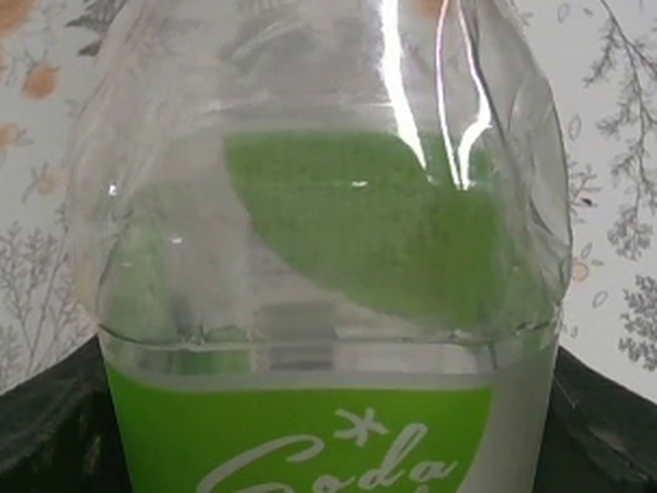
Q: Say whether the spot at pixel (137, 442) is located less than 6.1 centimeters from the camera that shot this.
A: Nope.
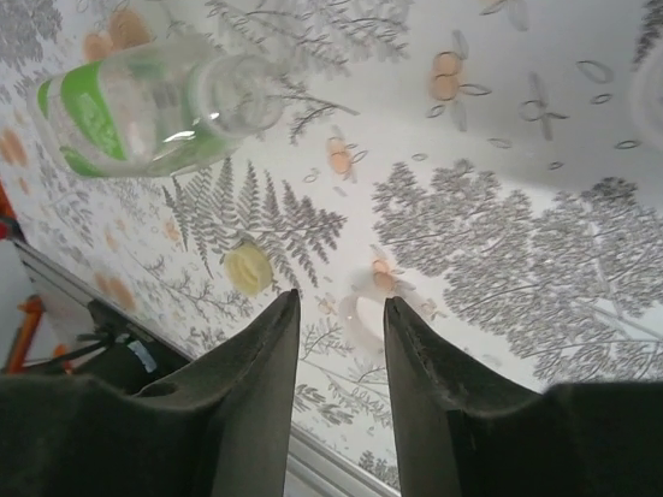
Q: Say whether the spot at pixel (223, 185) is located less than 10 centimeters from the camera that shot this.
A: Nope.
